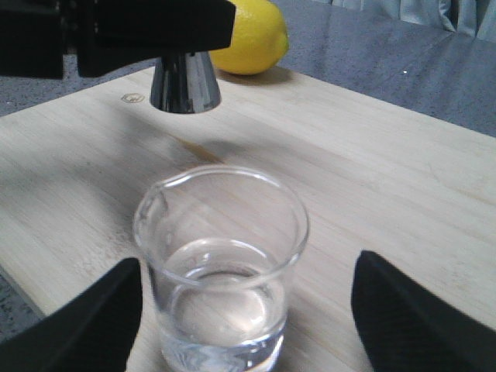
Operator: how far from the lemon at pixel (259, 42) are the gripper tips right now
[centimetres]
Robot: 22.9 cm, roughly.
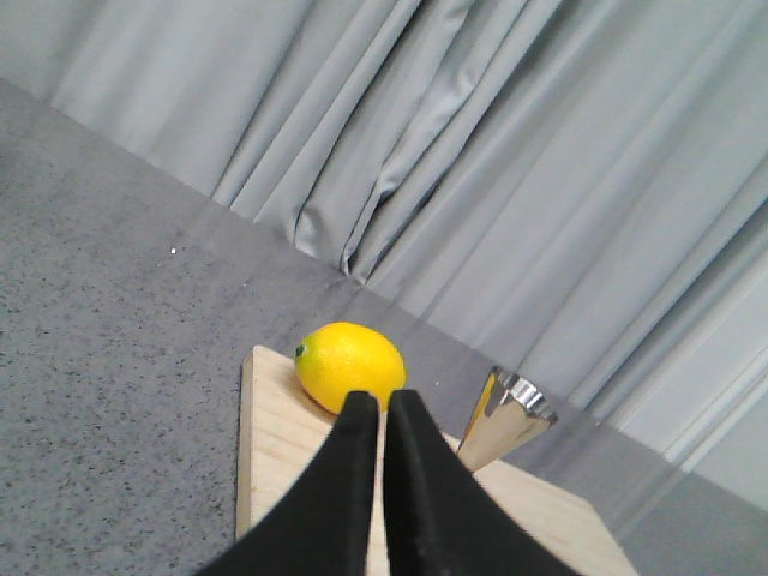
Operator: how far from the lemon at pixel (345, 357) are the gripper tips right now
[centimetres]
Robot: 28.6 cm, roughly.
